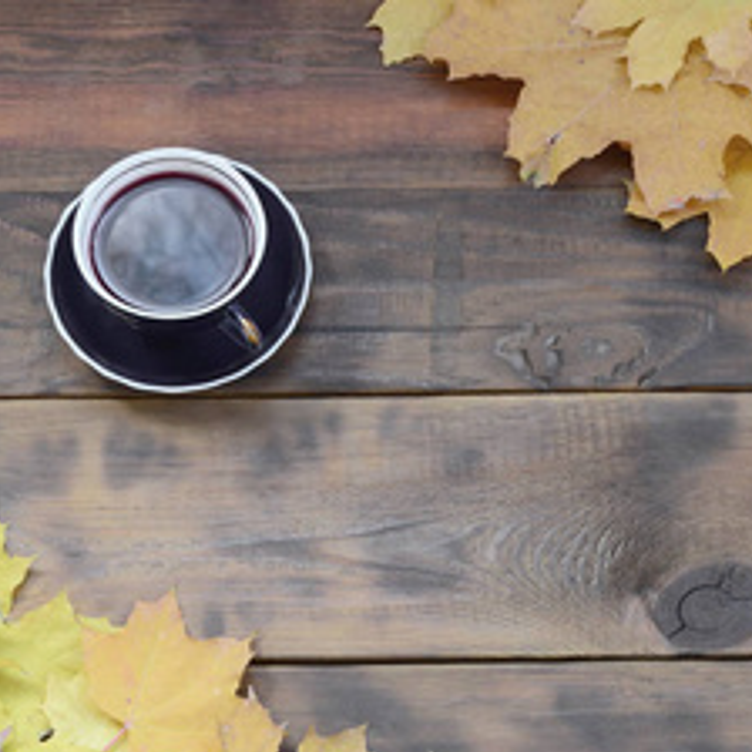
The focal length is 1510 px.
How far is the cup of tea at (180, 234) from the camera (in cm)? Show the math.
Opposite edges: (70, 237), (267, 237)
Actual size ≈ 11.9 cm
Size in pixels = 267 - 70 = 197 px
Depth = focal length × actual size / size in pixels = 1510 × 11.9 / 197 = 91.2 cm
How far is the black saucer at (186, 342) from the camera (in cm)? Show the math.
Opposite edges: (41, 280), (313, 279)
Actual size ≈ 17.0 cm
Size in pixels = √((313 - 41)² + (280 - 279)²) = 272 px
Depth = focal length × actual size / size in pixels = 1510 × 17.0 / 272 = 94.4 cm
